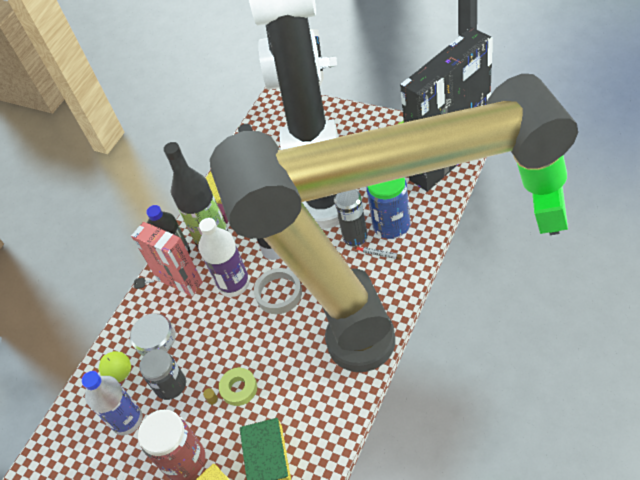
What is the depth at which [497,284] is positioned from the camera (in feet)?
7.594

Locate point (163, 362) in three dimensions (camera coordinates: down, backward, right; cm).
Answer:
(22.2, -137.5, -28.3)

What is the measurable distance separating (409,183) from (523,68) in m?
1.417

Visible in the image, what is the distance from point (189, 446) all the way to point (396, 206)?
0.593m

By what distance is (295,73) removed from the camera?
1390 mm

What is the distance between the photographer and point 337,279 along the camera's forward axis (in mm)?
1200

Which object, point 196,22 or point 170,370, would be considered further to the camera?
point 196,22

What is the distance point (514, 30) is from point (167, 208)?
151.1 cm

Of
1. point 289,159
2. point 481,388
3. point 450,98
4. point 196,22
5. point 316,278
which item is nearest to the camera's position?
point 289,159

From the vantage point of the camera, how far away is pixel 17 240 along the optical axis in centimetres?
273.0

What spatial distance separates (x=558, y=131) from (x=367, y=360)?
0.531 metres

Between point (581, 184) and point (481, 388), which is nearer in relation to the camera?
point (481, 388)

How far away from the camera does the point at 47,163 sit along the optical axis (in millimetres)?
2944

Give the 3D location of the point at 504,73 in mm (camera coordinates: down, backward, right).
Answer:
(-624, -2845, 692)

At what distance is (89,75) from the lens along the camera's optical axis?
8.902 feet

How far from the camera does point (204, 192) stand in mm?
1479

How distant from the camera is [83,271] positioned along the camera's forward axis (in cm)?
259.8
